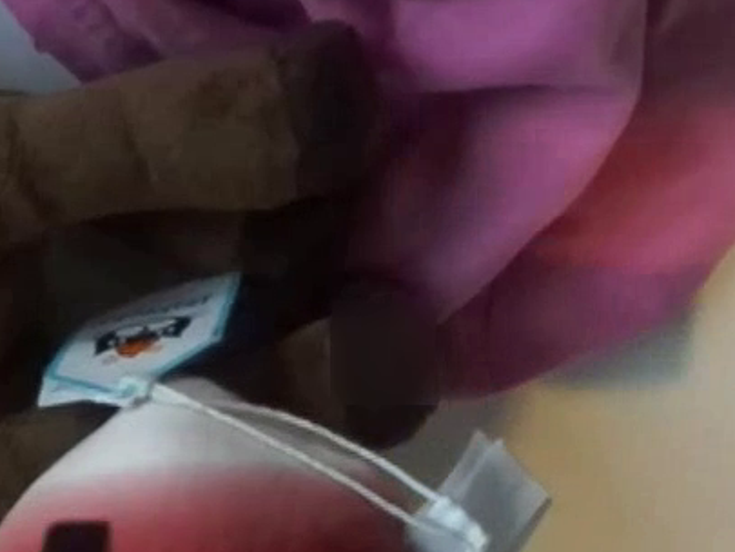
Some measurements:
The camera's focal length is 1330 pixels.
<question>Which is closer to where the photo was taken from, the spot at x=703, y=197 or the spot at x=39, y=247?</question>
<answer>The spot at x=39, y=247</answer>
<question>the depth at the spot at x=392, y=333 (millimeters)?</question>
<answer>275 mm</answer>
<question>How far from the camera would you say the spot at x=416, y=97 is (millimeters)?</question>
<answer>276 mm</answer>
<question>Can you estimate how far the spot at x=39, y=247 is from the spot at x=434, y=269 (millimeters)?</question>
<answer>84 mm</answer>
<question>Let me know the depth of the spot at x=568, y=162. [millimeters]</question>
<answer>273 mm</answer>
